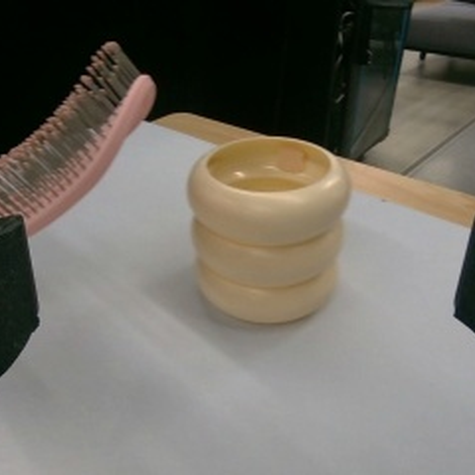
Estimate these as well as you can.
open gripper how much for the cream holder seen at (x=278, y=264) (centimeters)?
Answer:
9.6 cm.
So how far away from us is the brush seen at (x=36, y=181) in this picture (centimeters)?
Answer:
20.7 cm.
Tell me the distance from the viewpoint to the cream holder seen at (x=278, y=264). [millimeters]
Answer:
256 mm.
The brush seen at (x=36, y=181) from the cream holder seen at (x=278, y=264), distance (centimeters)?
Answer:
14.0 cm.
